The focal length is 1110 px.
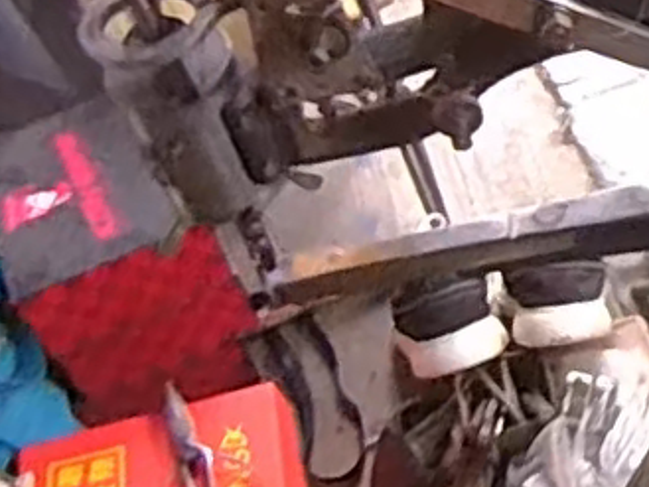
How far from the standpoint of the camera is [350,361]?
1048 millimetres

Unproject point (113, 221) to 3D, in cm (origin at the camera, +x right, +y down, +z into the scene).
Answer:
(-15.6, -1.5, 92.2)

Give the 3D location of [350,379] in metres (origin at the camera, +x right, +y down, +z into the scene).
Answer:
(0.026, 0.126, 1.036)

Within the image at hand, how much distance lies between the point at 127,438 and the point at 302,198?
0.36m

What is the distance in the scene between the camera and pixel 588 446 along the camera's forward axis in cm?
81.4

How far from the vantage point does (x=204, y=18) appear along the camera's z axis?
48.7 cm

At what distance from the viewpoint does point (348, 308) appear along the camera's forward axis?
1.08 metres

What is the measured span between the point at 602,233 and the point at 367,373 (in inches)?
19.02

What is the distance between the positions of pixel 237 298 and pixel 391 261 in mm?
389

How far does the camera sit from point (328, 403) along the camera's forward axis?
100.7cm

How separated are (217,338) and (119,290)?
0.342 ft

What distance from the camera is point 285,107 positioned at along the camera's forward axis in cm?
51.4

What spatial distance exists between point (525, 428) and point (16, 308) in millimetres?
391

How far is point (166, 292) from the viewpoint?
0.94 meters

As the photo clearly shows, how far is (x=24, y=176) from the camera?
3.205 ft

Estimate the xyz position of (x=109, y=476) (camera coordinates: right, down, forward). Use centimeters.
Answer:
(-15.8, 17.9, 89.8)

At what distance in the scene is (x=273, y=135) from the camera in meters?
0.52
